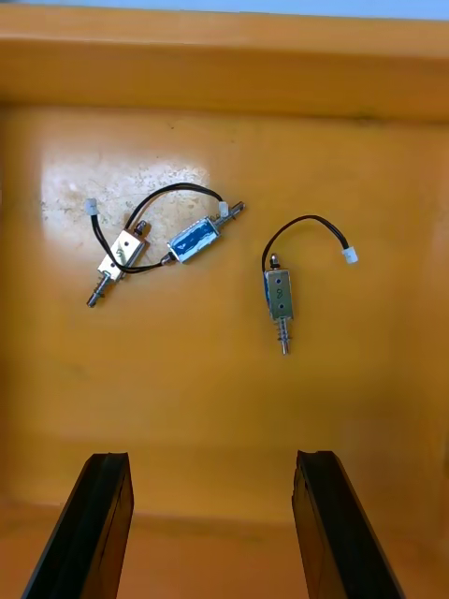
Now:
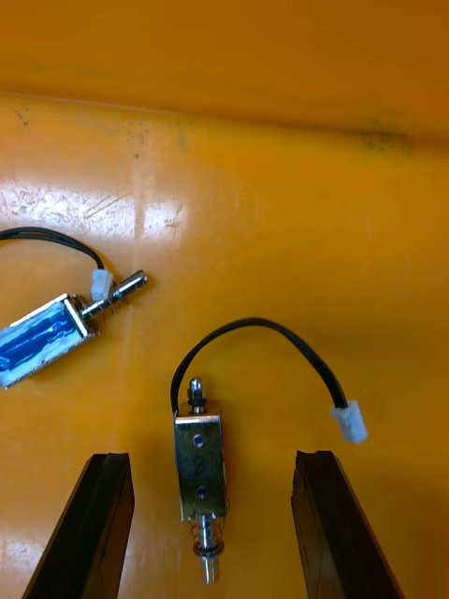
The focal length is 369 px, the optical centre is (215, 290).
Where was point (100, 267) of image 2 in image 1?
[221, 200]
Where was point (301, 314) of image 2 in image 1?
[325, 219]
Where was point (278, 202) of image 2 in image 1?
[310, 160]
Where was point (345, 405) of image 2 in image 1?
[347, 247]
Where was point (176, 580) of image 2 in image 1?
[267, 363]
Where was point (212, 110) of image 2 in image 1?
[272, 112]
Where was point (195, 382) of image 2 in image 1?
[274, 256]
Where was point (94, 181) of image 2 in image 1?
[212, 156]
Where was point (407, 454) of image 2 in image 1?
[385, 290]
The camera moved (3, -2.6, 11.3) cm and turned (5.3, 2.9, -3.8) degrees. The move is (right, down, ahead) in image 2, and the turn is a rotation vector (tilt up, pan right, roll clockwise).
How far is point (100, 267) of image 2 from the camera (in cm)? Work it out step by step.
In image 1: (221, 200)
Lens distortion: small
With the camera's turn undone = (221, 200) rotated by (-5.3, -2.9, 3.8) degrees = (207, 235)
Parallax in x = 207 - 100 = 107 px
Pixels from centre = 207 - 215 = -8 px
Depth = (focal length * move right - pixels from centre * move ahead) / parallax = (369 * 3 - (-8) * 11.3) / 107 = (1107 - (-90.4)) / 107 = 1197.4 / 107 = 11.2 cm
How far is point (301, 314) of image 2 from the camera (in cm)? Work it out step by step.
In image 1: (325, 219)
Lens distortion: small
With the camera's turn undone = (325, 219) rotated by (-5.3, -2.9, 3.8) degrees = (307, 261)
Parallax in y = 261 - 314 = -53 px
Pixels from centre = 261 - 290 = -29 px
Depth = (focal length * move down - pixels from centre * move ahead) / parallax = (369 * (-2.6) - (-29) * 11.3) / (-53) = (-959.4 - (-327.7)) / (-53) = -631.7 / (-53) = 11.9 cm
